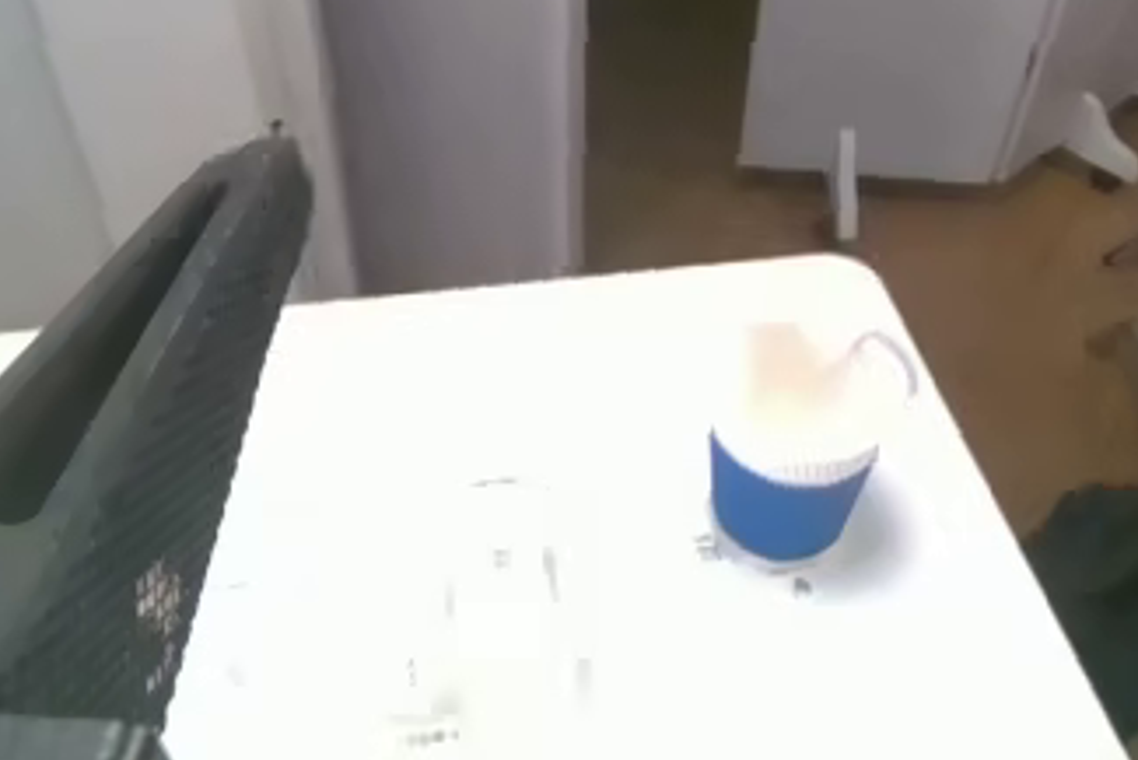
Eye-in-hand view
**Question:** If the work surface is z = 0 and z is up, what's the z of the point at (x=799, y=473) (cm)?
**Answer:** ~7.2cm.

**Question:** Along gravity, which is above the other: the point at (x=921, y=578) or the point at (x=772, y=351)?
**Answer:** The point at (x=772, y=351).

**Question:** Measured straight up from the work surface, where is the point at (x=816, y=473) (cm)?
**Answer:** ~7.2cm.

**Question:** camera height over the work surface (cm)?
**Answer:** ~42.0cm.

